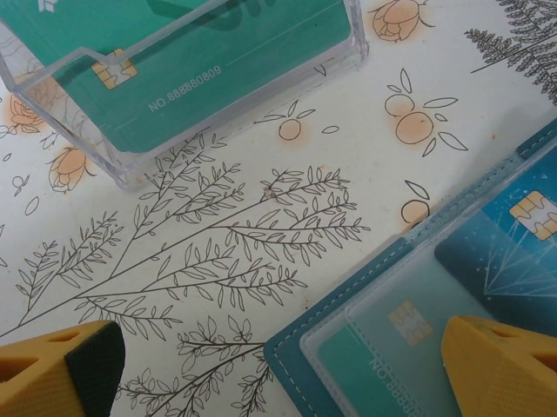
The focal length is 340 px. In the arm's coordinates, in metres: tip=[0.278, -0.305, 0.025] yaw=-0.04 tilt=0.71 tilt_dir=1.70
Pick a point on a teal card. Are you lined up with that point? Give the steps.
Teal card: pixel (366, 366)
Where the gripper would land if lowered vertically: (289, 330)
Error right in the picture: about 0.022 m
Error up in the picture: about -0.009 m
Picture right, in the arm's axes = (cos(yaw), sin(yaw)) = (cos(-0.04), sin(-0.04)) = (0.999, -0.040)
Picture up, in the arm's axes = (-sin(yaw), cos(yaw)) = (0.040, 0.999)
Move = error right * picture right + error up * picture up = 0.022 * (0.999, -0.040) + (-0.009) * (0.040, 0.999) = (0.022, -0.010) m
Goal = tip + move = (0.278, -0.305) + (0.022, -0.010) = (0.300, -0.315) m
Distance to move = sqrt(0.022^2 + (-0.010)^2) = 0.024 m
Lined up (within 0.02 m)? 0.024 >= 0.02, so no
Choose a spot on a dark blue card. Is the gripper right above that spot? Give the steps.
Dark blue card: pixel (506, 252)
Where the gripper would land if lowered vertically: (289, 330)
Error right in the picture: about 0.064 m
Error up in the picture: about 0.022 m
Picture right, in the arm's axes = (cos(yaw), sin(yaw)) = (cos(-0.04), sin(-0.04)) = (0.999, -0.040)
Picture up, in the arm's axes = (-sin(yaw), cos(yaw)) = (0.040, 0.999)
Move = error right * picture right + error up * picture up = 0.064 * (0.999, -0.040) + 0.022 * (0.040, 0.999) = (0.065, 0.019) m
Goal = tip + move = (0.278, -0.305) + (0.065, 0.019) = (0.343, -0.286) m
Distance to move = sqrt(0.065^2 + 0.019^2) = 0.068 m
Lined up (within 0.02 m)? 0.068 >= 0.02, so no
